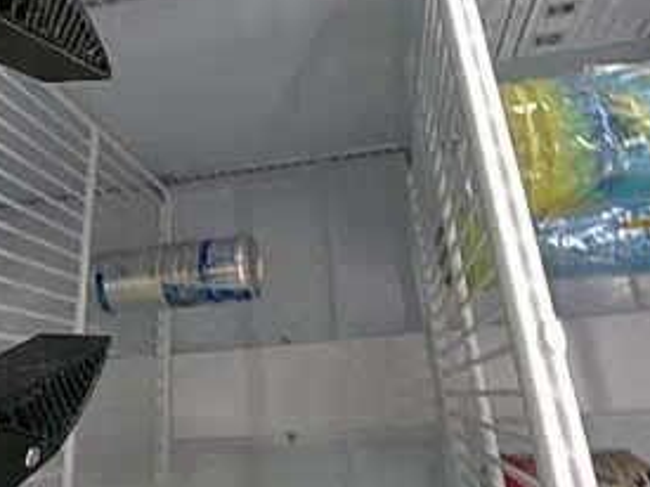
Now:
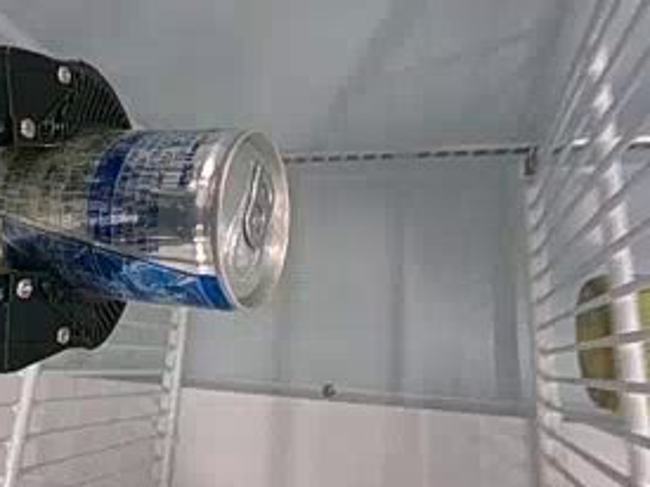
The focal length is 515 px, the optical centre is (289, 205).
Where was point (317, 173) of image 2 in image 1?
[260, 181]
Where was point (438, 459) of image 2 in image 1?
[369, 371]
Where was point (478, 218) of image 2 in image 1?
[379, 201]
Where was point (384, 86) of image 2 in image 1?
[301, 110]
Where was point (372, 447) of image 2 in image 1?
[321, 372]
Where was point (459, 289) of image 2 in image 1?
[372, 253]
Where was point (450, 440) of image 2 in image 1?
[375, 357]
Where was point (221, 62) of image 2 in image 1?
[190, 101]
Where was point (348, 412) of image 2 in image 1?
[301, 350]
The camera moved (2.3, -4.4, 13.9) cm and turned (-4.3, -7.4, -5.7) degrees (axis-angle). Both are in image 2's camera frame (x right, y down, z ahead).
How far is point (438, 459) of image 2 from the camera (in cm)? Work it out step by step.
Match in image 1: (369, 371)
Lens distortion: small
Without the rotation = (369, 371) rotated by (4.3, 7.4, 5.7) degrees = (421, 343)
Disparity in y = 343 - 459 = -116 px
Pixels from centre = 343 - 205 = 138 px
Depth = (focal length * move down - pixels from centre * move ahead) / disparity = (515 * (-4.4) - 138 * 13.9) / (-116) = (-2266 - 1918.2) / (-116) = -4184.2 / (-116) = 36.1 cm
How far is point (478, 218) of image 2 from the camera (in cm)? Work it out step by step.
Match in image 1: (379, 201)
Lens distortion: small
Without the rotation = (379, 201) rotated by (4.3, 7.4, 5.7) degrees = (452, 174)
Disparity in y = 174 - 218 = -44 px
Pixels from centre = 174 - 205 = -31 px
Depth = (focal length * move down - pixels from centre * move ahead) / disparity = (515 * (-4.4) - (-31) * 13.9) / (-44) = (-2266 - (-430.9)) / (-44) = -1835.1 / (-44) = 41.7 cm
